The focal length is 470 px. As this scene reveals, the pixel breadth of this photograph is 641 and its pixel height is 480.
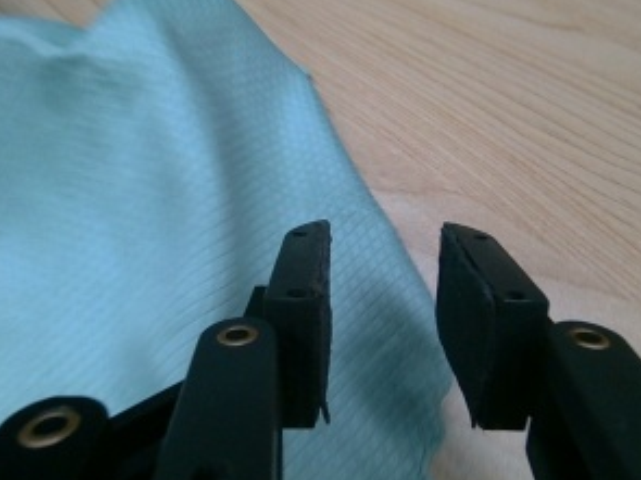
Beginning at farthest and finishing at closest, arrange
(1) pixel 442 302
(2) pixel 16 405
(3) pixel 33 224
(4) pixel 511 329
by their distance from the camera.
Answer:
(3) pixel 33 224 → (2) pixel 16 405 → (1) pixel 442 302 → (4) pixel 511 329

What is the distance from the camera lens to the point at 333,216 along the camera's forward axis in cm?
12.9

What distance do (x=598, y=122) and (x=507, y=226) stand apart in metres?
0.056

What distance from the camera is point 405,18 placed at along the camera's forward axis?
0.602 feet

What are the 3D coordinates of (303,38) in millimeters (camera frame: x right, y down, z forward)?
(-6, -76, 180)

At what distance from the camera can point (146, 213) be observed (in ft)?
0.433

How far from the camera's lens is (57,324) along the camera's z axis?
12.9cm

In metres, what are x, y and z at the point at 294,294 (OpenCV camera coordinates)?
(-0.004, 0.008, 0.073)

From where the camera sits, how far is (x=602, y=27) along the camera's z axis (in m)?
0.178

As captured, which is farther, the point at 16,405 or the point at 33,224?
the point at 33,224

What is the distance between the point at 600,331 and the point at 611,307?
0.068 metres

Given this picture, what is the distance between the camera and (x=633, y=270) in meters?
0.129

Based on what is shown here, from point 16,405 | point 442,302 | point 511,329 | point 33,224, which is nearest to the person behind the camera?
point 511,329

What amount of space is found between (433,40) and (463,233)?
0.377 ft

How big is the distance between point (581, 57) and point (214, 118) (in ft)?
0.443

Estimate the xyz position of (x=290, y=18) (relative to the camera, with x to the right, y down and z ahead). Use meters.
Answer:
(-0.011, -0.086, 0.185)

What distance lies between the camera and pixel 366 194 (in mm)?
141

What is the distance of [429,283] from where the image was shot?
11.7 cm

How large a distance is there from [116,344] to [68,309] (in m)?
0.031

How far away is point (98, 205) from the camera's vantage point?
0.454ft

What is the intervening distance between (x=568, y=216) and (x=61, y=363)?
5.76 inches

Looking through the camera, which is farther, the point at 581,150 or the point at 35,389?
the point at 581,150
